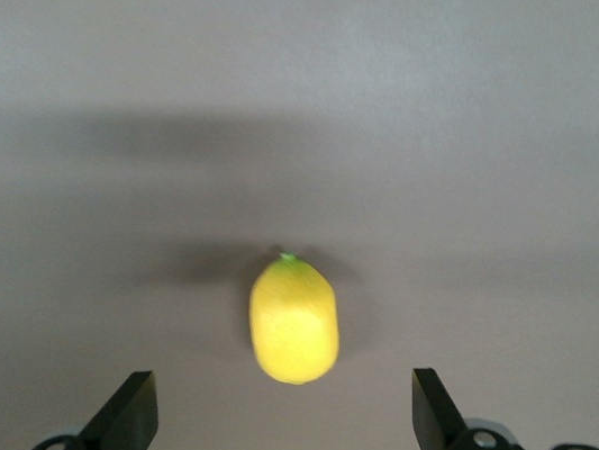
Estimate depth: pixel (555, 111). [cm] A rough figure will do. About 29 centimetres.
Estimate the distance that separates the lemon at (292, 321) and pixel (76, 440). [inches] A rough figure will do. About 7 inches.
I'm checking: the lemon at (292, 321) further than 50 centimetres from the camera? Nope.
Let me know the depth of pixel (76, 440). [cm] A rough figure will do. About 11 centimetres.
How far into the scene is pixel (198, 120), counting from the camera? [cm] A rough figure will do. About 30 centimetres.
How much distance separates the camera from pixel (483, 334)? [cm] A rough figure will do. About 34 centimetres.
